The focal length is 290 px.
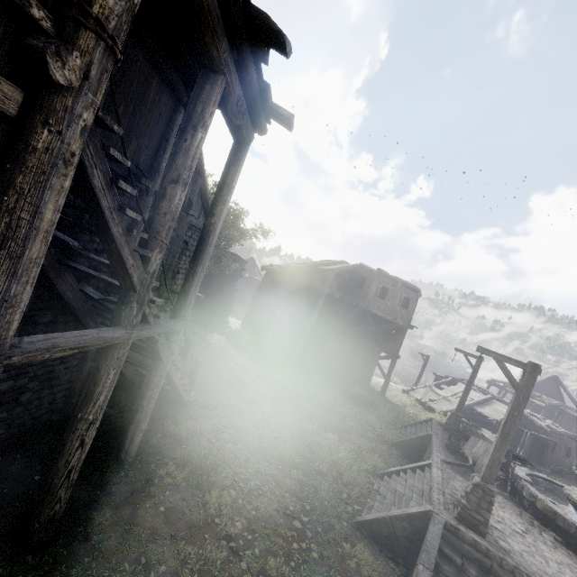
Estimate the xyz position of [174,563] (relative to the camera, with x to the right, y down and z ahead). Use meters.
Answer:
(-2.11, 5.10, 5.34)

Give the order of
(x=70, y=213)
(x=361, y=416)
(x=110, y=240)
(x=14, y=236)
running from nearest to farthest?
(x=14, y=236) < (x=110, y=240) < (x=70, y=213) < (x=361, y=416)

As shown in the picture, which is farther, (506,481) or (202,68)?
(506,481)

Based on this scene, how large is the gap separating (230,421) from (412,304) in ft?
57.0

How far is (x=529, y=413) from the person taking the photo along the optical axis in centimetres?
2581

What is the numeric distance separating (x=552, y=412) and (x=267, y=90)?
4501cm

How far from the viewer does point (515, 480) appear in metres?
11.3

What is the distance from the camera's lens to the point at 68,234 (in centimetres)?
582

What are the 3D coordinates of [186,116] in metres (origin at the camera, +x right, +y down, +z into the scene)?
(-1.75, -2.93, 4.93)

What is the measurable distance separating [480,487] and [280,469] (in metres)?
5.79

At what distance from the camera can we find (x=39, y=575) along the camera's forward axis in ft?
14.5

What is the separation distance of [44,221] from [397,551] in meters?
10.8

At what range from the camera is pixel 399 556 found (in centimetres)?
785

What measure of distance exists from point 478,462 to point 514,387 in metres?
6.72

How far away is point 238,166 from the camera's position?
720 centimetres

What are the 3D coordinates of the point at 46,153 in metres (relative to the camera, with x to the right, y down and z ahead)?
(-2.21, -1.23, 2.64)

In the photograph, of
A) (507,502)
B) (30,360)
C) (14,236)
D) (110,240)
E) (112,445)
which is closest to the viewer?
(14,236)

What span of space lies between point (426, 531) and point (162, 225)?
969 centimetres

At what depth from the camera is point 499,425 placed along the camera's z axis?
79.6ft

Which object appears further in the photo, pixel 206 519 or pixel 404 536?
pixel 404 536

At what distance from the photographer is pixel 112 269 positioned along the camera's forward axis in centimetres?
498

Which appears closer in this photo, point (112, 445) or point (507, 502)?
point (112, 445)

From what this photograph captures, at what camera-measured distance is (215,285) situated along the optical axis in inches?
1176
